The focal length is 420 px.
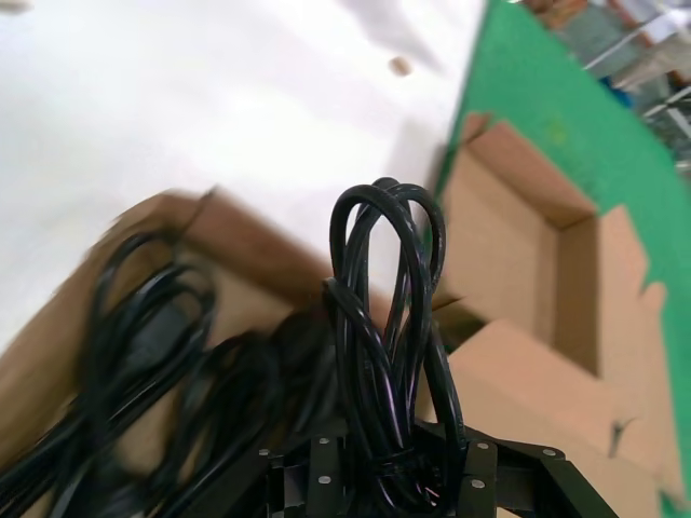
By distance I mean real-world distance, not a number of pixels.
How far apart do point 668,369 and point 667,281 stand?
0.173 metres

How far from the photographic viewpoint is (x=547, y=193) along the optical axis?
0.499 meters

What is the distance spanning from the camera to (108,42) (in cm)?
31.1

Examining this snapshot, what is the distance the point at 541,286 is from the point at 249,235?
1.158 ft

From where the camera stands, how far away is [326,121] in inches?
15.82

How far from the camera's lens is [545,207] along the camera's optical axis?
514 millimetres

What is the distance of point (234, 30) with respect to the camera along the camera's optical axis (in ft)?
1.254

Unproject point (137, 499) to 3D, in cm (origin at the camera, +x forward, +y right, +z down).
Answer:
(19.5, -9.8, 11.1)

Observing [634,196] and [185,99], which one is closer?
[185,99]

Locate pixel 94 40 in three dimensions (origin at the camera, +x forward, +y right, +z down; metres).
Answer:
(0.306, -0.185, -0.162)

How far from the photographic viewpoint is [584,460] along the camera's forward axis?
0.324 m

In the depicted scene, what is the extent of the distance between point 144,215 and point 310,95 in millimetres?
230

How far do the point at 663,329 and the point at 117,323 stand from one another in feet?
2.239

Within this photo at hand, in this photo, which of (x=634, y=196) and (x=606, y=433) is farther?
(x=634, y=196)

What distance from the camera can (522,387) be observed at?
12.44 inches

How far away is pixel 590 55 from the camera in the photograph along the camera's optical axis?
3727 millimetres

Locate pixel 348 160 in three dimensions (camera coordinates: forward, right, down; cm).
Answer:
(39.7, 0.0, -9.5)

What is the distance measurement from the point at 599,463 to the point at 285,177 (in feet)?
1.118

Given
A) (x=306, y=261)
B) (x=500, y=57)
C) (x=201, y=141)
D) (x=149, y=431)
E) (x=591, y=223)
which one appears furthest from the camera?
(x=500, y=57)

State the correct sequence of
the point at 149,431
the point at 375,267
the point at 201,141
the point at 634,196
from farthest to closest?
the point at 634,196 > the point at 375,267 > the point at 201,141 > the point at 149,431

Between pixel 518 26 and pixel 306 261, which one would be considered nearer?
pixel 306 261

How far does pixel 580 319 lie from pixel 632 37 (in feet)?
15.712

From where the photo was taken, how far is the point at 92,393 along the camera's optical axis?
20.2cm
